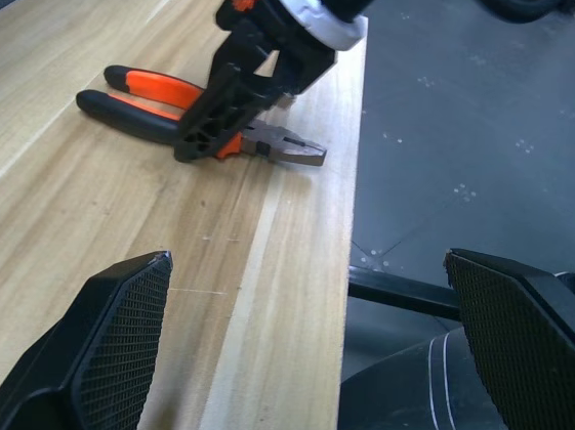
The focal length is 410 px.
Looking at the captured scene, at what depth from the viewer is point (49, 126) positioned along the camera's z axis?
0.236m

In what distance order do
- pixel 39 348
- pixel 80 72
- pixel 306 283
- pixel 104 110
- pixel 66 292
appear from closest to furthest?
pixel 39 348 < pixel 66 292 < pixel 306 283 < pixel 104 110 < pixel 80 72

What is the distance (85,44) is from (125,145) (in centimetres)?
11.8

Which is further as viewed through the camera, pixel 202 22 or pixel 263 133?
pixel 202 22

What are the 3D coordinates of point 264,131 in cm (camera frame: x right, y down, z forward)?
(-1.4, -5.2, 25.2)

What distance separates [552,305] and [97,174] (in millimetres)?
216

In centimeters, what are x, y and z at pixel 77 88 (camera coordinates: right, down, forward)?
(-13.8, -8.3, 26.3)

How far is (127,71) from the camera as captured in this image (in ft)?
0.881

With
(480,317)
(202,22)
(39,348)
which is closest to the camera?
(39,348)

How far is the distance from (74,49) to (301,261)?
9.13 inches

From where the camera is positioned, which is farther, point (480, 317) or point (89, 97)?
point (89, 97)

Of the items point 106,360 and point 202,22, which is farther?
point 202,22

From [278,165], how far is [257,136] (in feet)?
0.072

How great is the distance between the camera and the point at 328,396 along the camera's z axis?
17.3 centimetres

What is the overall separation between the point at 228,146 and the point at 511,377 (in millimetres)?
199

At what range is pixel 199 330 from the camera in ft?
0.579

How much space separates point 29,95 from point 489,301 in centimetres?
27.9

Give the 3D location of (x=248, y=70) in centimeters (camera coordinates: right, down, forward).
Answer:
(-1.9, -6.9, 19.3)

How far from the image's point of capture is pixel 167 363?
0.537 ft

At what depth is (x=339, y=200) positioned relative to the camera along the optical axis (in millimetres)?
249

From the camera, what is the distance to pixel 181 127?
222 millimetres

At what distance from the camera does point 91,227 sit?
19.7 cm

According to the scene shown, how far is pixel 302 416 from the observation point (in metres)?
0.165
